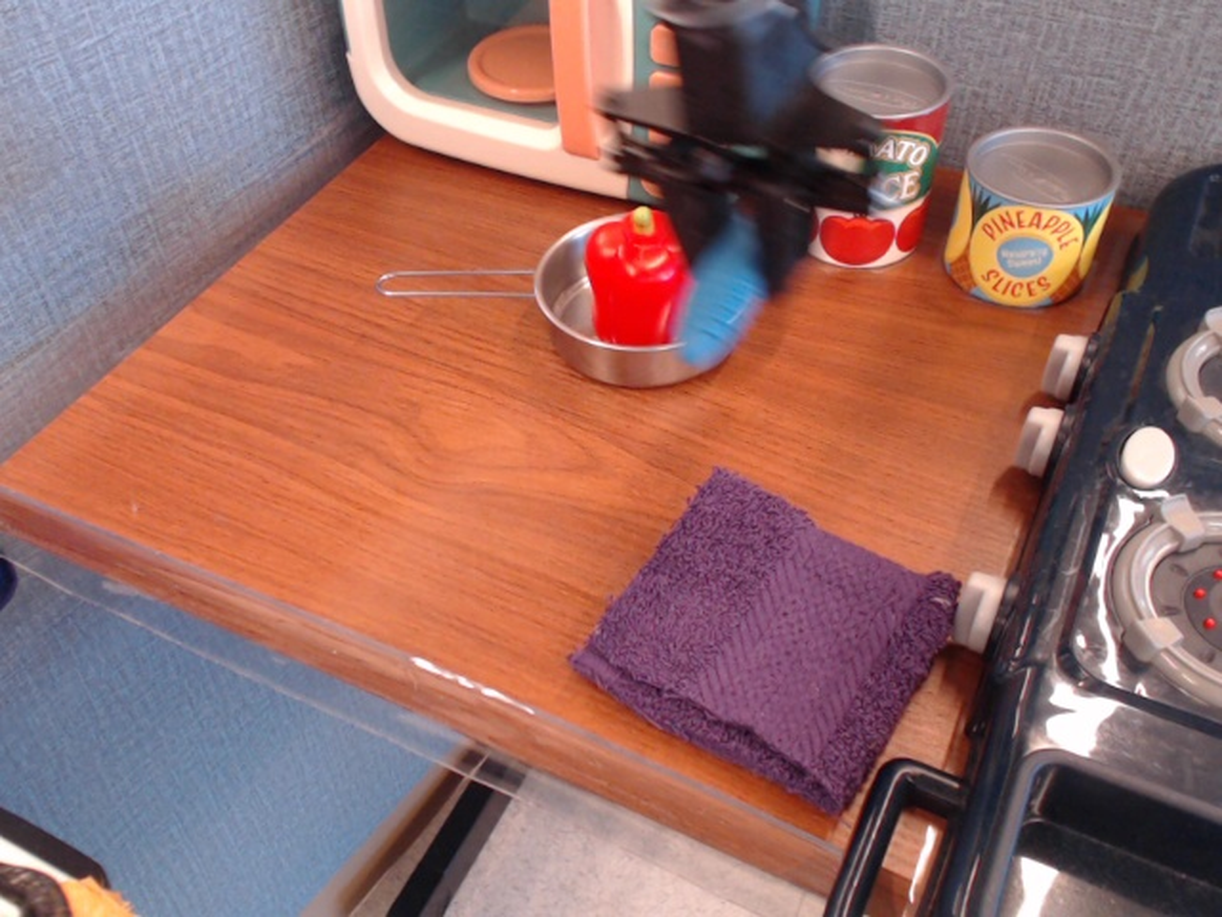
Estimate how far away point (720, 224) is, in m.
0.41
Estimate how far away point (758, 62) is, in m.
0.34
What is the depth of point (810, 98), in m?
0.36
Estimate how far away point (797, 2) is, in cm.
35.4
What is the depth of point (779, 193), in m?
0.36
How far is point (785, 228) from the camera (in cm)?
37.1
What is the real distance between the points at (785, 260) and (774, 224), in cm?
1.6
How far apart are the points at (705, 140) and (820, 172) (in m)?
0.04
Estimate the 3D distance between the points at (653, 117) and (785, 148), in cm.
4.8
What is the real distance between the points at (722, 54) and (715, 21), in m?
0.01
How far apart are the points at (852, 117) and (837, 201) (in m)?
0.03
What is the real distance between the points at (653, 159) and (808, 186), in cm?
5.3
